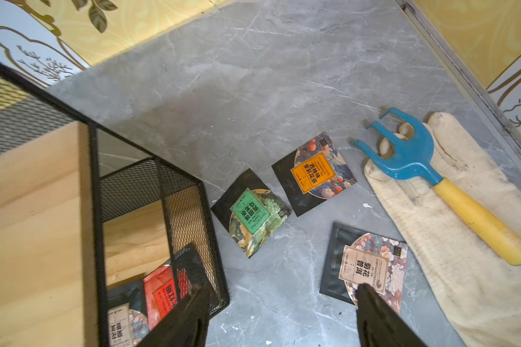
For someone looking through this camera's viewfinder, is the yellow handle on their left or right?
right

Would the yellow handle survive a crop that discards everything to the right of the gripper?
no

